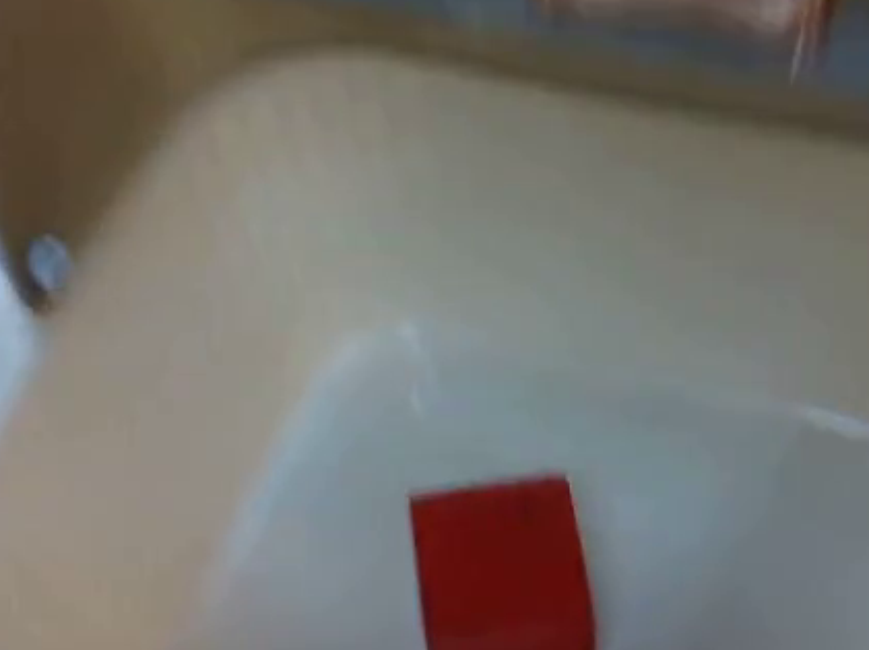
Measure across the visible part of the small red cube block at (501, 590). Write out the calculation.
Actual span ~ 5.0 cm
Edges: (422, 602), (587, 578)
Span in pixels = sqrt((587 - 422)**2 + (602 - 578)**2) = 167 px
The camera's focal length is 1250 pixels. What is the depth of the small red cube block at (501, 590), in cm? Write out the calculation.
Distance from the camera = focal length * actual span / span in pixels = 1250 * 5.0 / 167 = 37.4 cm
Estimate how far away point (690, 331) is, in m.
0.430
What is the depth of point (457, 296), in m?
0.458
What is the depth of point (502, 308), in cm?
45.4
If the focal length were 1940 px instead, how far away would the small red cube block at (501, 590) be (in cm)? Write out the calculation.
Distance from the camera = focal length * actual span / span in pixels = 1940 * 5.0 / 167 = 58.1 cm
